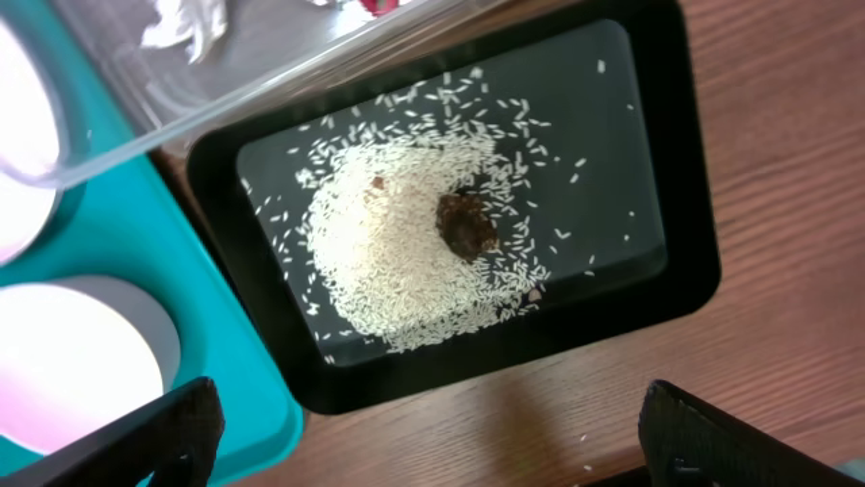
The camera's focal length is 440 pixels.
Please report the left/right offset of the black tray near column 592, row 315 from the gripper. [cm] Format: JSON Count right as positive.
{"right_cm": 10.8}
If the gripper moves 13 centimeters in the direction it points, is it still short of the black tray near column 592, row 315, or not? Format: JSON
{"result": true}
